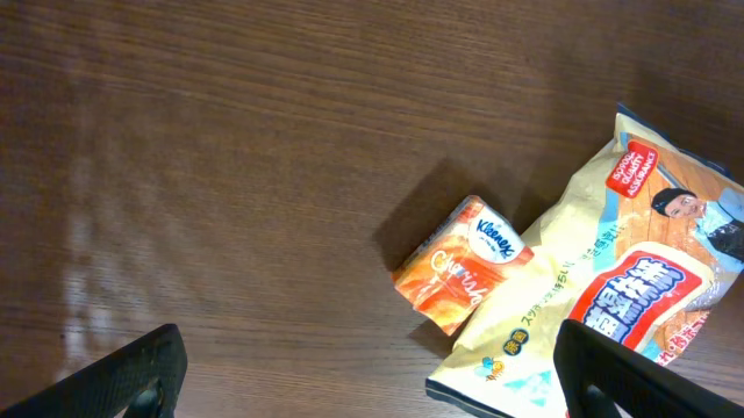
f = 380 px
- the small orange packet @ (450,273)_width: 0.049 metres.
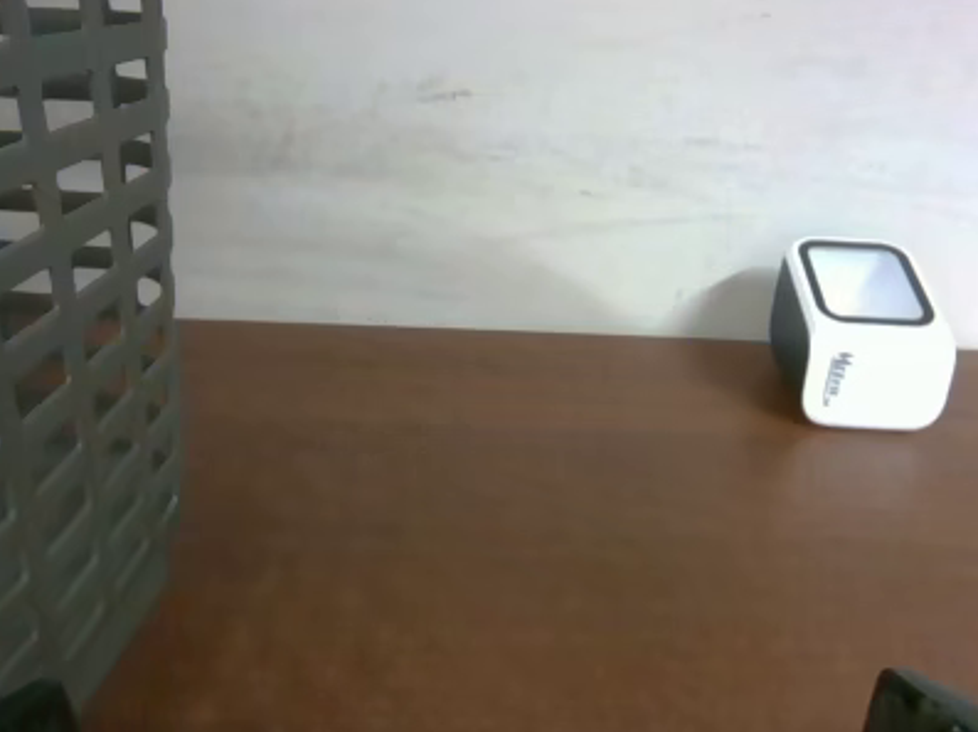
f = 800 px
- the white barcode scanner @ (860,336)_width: 0.112 metres.
